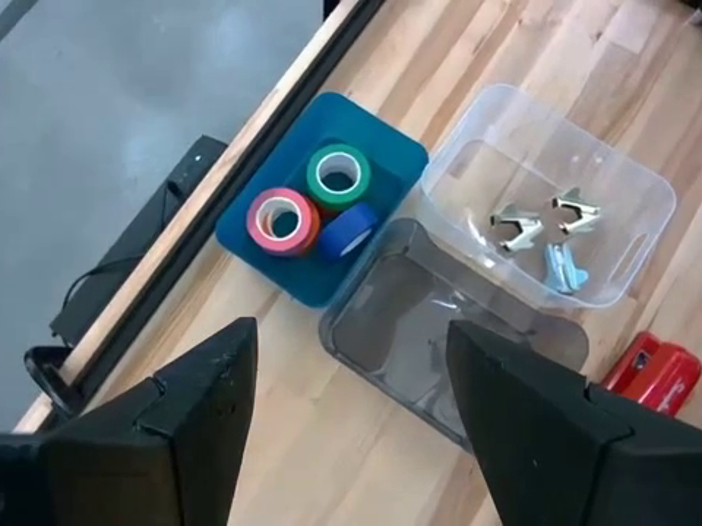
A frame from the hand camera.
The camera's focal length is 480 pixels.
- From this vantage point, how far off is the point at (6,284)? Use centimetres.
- Around 129.3cm.
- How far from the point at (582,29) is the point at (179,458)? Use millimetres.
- Around 652mm.
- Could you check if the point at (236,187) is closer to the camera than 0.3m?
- Nope.
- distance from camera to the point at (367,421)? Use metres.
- Around 0.455m.
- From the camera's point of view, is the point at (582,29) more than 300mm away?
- Yep.
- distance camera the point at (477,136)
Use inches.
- Around 20.8in.
